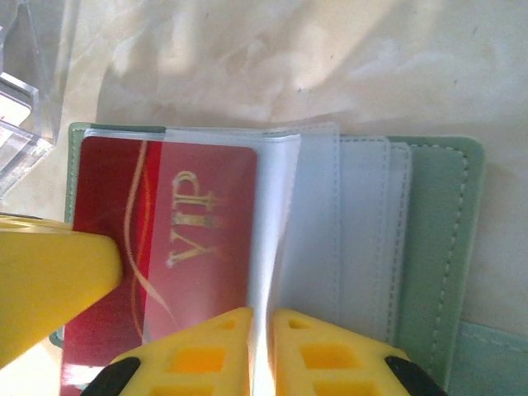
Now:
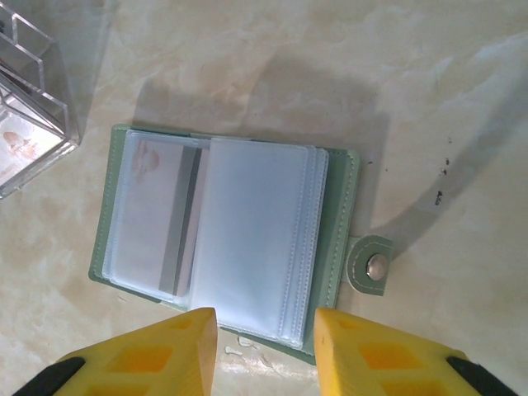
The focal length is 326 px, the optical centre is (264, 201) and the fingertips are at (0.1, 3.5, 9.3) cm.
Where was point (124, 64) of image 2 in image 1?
[101, 23]
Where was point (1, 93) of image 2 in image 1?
out of view
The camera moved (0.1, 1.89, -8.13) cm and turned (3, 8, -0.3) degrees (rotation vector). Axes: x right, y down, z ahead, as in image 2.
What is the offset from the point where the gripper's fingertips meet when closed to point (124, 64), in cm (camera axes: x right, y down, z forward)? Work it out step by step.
In image 1: (101, 23)
Lens distortion: small
With the camera's turn undone = (101, 23) rotated by (-3, -8, 0.3) degrees = (46, 30)
Disparity in x = 46 - 124 = -78 px
Pixels from centre = 46 - 264 = -218 px
Depth = (focal length * move right - pixels from centre * move ahead) / disparity = (326 * 0.1 - (-218) * (-8.13)) / (-78) = (32.6 - 1772.34) / (-78) = -1739.74 / (-78) = 22.3 cm
Right of the camera ~ -9.7 cm
Down from the camera ~ -9.5 cm
Offset = (right, down, depth) - fingertips = (-9.7, -9.5, 22.3) - (0.1, 3.5, 9.3) = (-9.8, -13.0, 13.0) cm
Is that point where the fingertips would close? no
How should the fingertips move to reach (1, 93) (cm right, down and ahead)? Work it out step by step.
In image 1: out of view, so can't triangulate
Depth ~ 20.4 cm
Right of the camera ~ -16.7 cm
Down from the camera ~ -6.9 cm
Offset = (right, down, depth) - fingertips = (-16.7, -6.9, 20.4) - (0.1, 3.5, 9.3) = (-16.8, -10.4, 11.1) cm
Is that point where the fingertips would close? no
